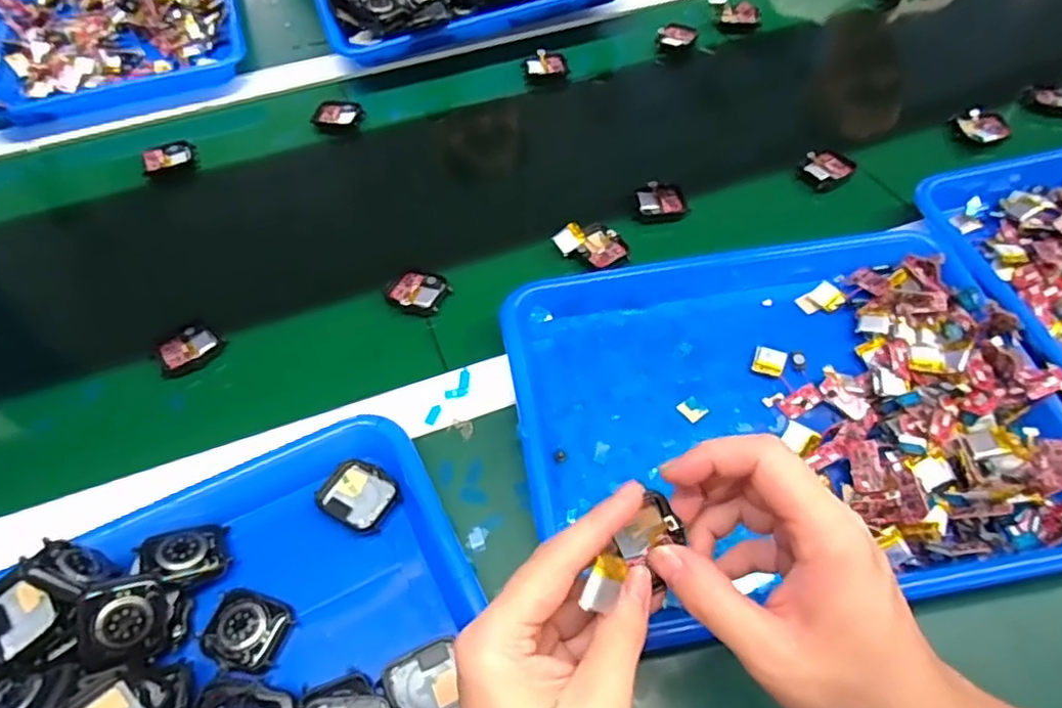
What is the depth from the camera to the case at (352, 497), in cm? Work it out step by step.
Edges: (380, 467), (337, 522)
Physical size across the view ≈ 4.3 cm
Size in the image = √((380 - 337)² + (522 - 467)²) = 70 px
Focal length ≈ 630 px
Distance from the camera = focal length · physical size / size in the image = 630 · 4.3 / 70 = 38.7 cm
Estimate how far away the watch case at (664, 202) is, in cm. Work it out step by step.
Edges: (635, 202), (686, 202)
Physical size across the view ≈ 4.5 cm
Size in the image = 686 - 635 = 51 px
Distance from the camera = focal length · physical size / size in the image = 630 · 4.5 / 51 = 55.6 cm
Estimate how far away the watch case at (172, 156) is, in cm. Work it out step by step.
Edges: (142, 164), (196, 150)
Physical size across the view ≈ 5.2 cm
Size in the image = √((196 - 142)² + (164 - 150)²) = 56 px
Distance from the camera = focal length · physical size / size in the image = 630 · 5.2 / 56 = 58.5 cm
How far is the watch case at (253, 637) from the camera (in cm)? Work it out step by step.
Edges: (266, 595), (224, 669)
Physical size across the view ≈ 4.6 cm
Size in the image = √((266 - 224)² + (669 - 595)²) = 85 px
Distance from the camera = focal length · physical size / size in the image = 630 · 4.6 / 85 = 34.1 cm
